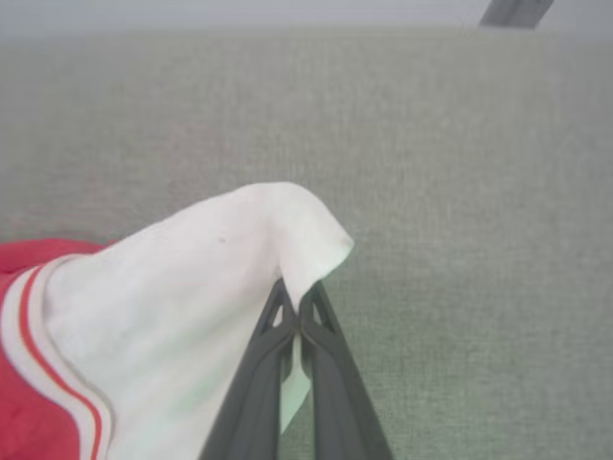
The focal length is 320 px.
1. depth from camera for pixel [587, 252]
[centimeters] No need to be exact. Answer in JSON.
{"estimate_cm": 18}
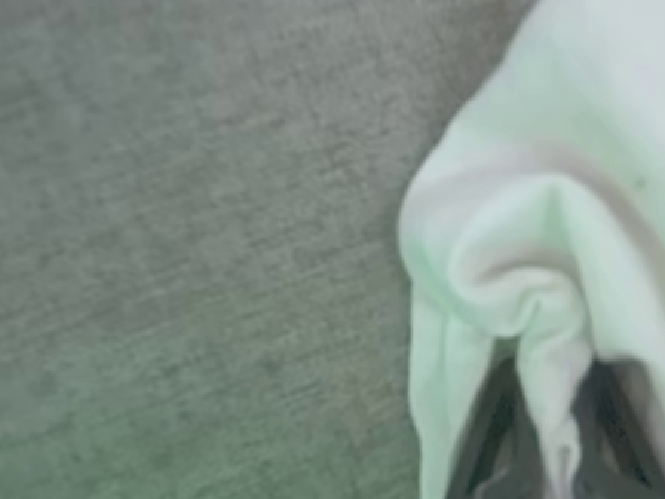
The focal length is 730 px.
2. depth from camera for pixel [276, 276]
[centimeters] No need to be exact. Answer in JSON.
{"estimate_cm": 11}
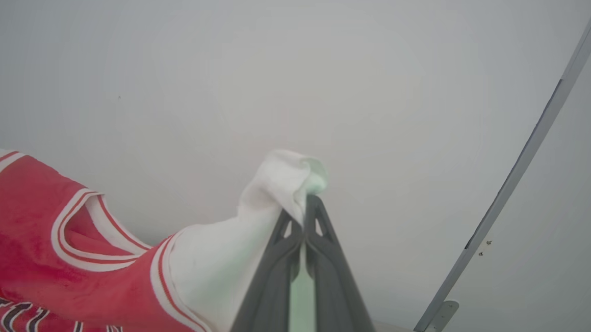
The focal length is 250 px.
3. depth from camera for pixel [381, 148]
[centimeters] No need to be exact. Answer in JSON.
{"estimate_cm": 47}
